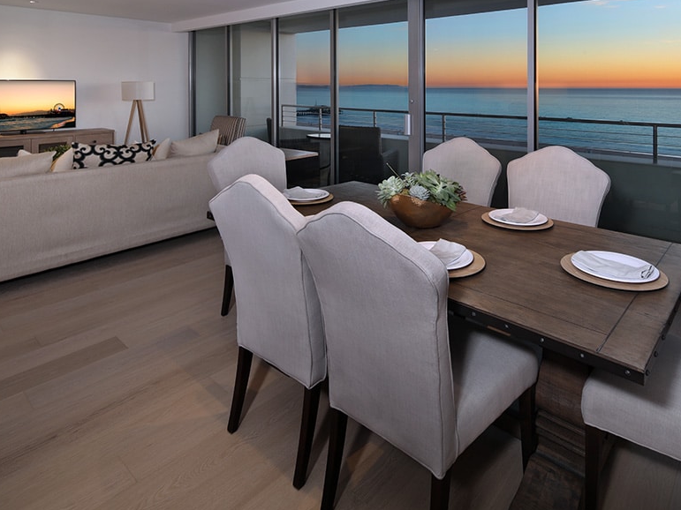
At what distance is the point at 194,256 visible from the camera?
3983mm

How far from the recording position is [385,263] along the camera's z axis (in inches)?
43.6

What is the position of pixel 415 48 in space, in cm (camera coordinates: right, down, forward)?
(66, -181, 435)

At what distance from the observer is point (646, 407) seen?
1.22 metres

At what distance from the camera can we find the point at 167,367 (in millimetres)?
2399

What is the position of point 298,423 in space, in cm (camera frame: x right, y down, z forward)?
(-16, 66, 198)

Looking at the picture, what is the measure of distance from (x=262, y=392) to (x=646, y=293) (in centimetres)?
153

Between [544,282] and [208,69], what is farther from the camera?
[208,69]

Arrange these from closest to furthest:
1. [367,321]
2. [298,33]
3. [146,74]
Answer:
[367,321]
[298,33]
[146,74]

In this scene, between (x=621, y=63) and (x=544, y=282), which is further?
(x=621, y=63)

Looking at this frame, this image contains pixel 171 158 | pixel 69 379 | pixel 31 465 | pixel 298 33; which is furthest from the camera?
pixel 298 33

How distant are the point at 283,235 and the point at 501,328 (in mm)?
648

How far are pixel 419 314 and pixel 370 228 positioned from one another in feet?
0.72

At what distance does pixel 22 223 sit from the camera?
10.6ft

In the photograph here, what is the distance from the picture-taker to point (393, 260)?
1089 mm

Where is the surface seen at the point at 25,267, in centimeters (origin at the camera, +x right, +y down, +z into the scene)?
(-203, 8, 335)

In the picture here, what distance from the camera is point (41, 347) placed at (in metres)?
2.62

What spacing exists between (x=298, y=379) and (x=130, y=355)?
1.27 m

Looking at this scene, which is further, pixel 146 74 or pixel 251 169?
pixel 146 74

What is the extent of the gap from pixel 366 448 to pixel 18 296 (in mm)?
2605

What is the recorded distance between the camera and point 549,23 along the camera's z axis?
139 inches

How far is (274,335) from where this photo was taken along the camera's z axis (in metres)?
1.66

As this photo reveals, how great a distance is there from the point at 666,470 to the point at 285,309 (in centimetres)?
138
